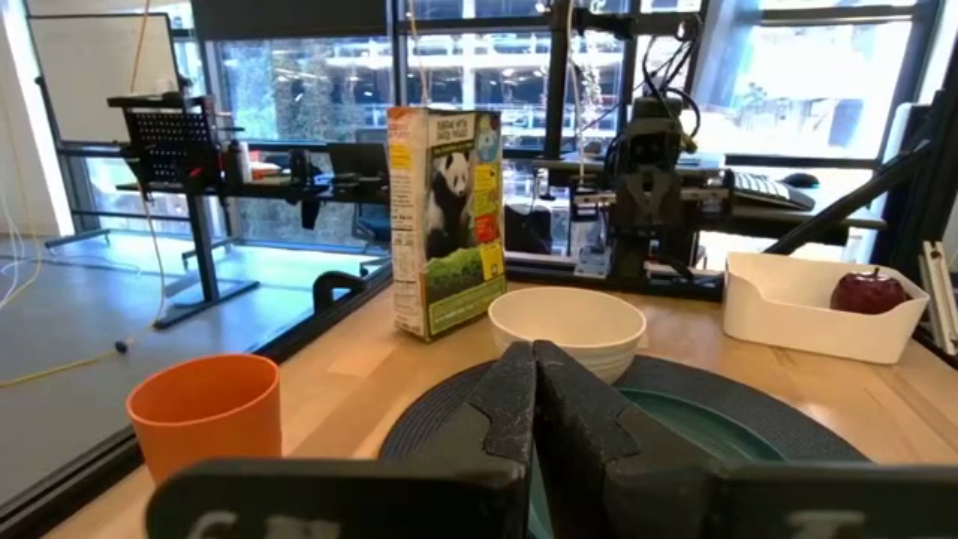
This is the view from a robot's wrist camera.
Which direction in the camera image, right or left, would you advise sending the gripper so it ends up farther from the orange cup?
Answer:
Right.
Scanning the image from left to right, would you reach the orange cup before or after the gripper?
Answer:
Before.
